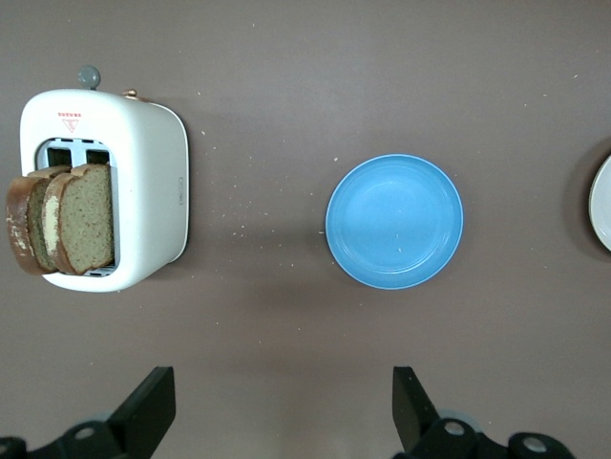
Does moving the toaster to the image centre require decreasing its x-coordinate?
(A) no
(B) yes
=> A
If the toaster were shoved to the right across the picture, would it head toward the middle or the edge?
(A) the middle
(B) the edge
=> A
